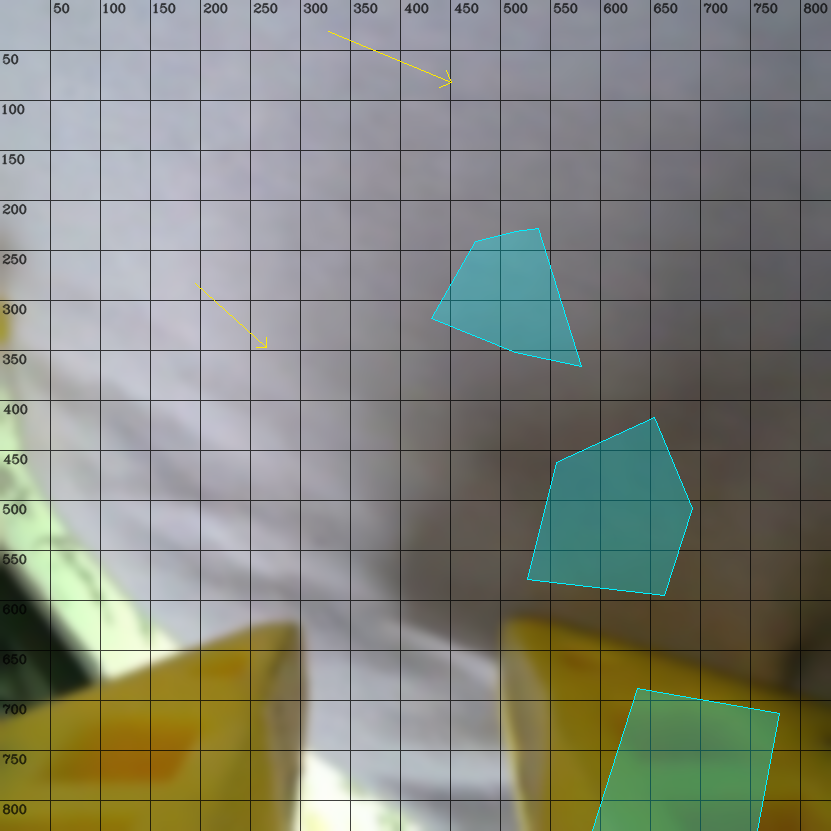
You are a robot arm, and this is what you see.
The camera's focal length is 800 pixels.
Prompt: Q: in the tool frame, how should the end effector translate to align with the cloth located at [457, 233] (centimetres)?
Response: right by 0.5 / up by 4.6

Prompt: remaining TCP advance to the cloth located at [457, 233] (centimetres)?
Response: 1.7

